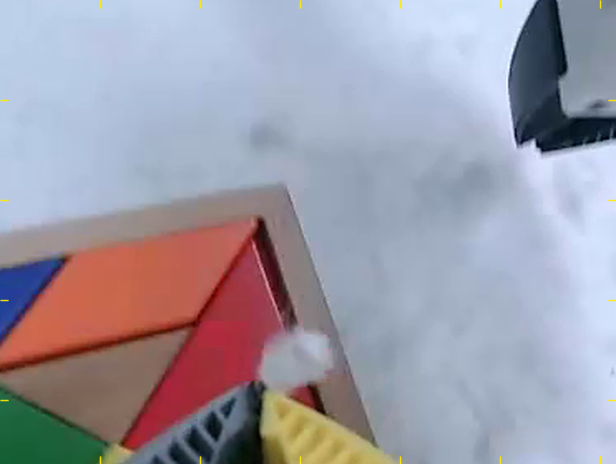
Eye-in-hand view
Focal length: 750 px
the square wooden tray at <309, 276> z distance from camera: 20cm.
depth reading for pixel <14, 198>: 20cm.
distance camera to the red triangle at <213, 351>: 18cm.
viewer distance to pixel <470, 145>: 24cm.
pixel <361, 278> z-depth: 21cm.
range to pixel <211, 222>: 20cm.
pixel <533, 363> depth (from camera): 21cm.
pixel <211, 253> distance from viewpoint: 19cm.
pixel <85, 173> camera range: 21cm.
